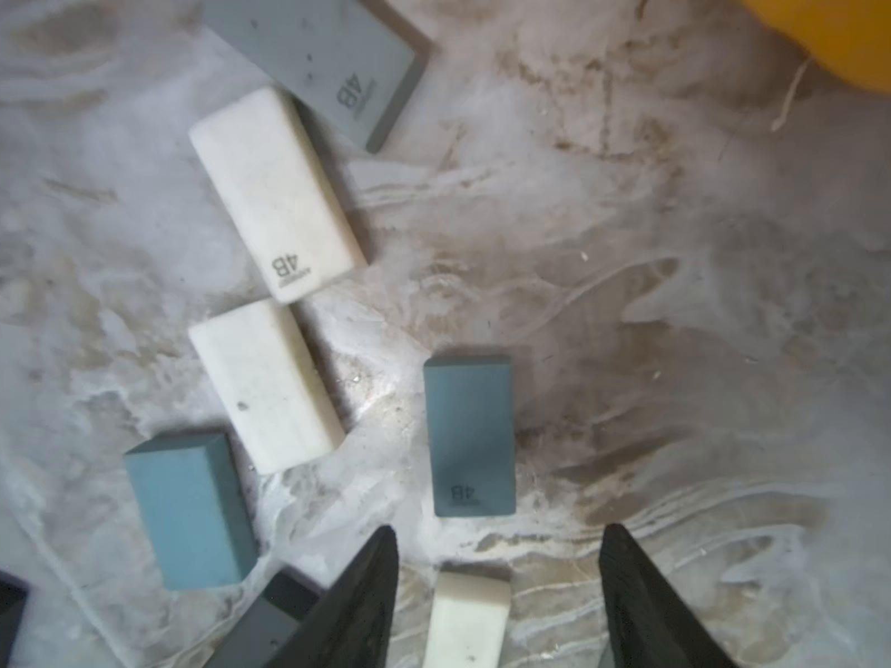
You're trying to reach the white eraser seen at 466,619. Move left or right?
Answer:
The answer is left.
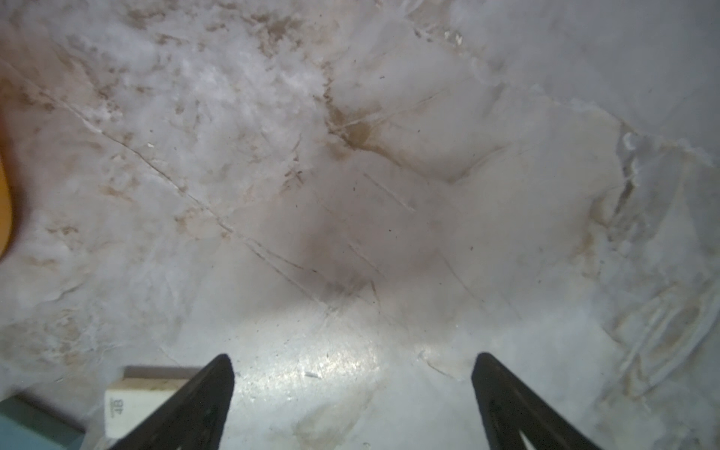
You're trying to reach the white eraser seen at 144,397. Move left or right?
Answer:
The answer is left.
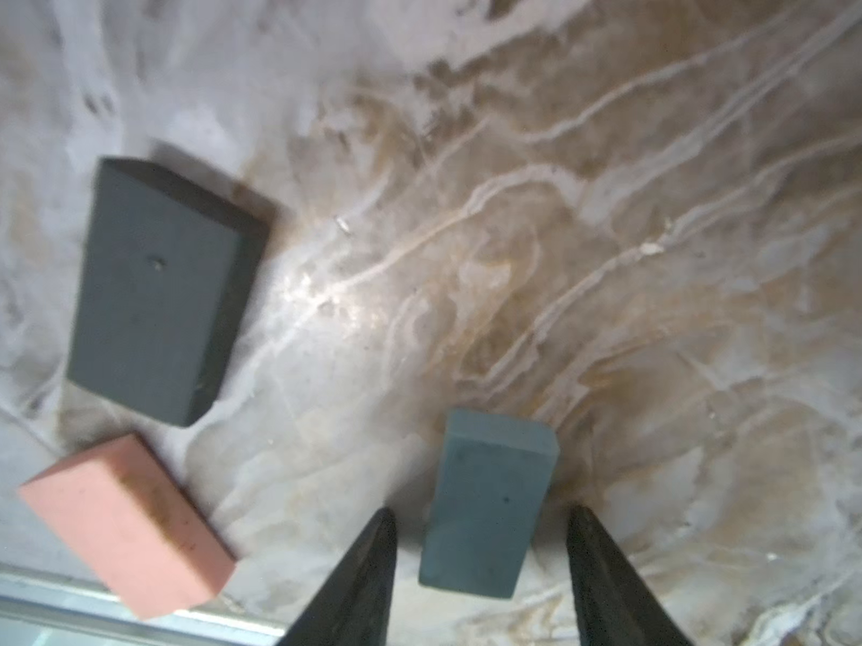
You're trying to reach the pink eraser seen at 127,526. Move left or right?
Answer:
The answer is left.
